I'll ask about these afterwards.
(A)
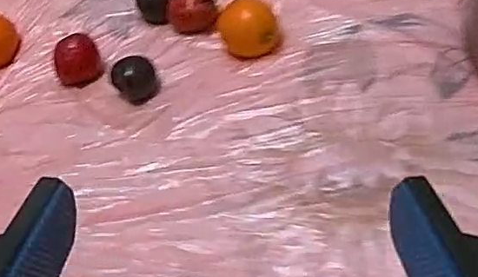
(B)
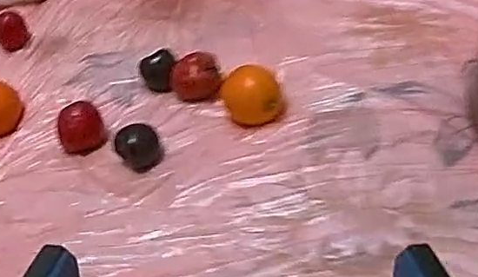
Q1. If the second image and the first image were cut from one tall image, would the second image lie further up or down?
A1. Up

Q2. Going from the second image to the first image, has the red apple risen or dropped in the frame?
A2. Risen

